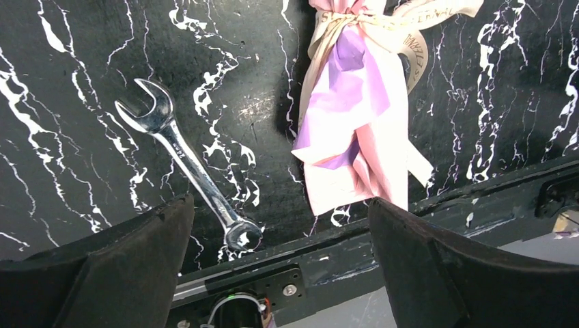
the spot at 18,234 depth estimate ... 29.8 centimetres
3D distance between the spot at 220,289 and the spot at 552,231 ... 58.0 centimetres
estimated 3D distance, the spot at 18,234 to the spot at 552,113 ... 66.7 centimetres
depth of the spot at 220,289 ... 39.4 centimetres
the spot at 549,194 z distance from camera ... 46.7 centimetres
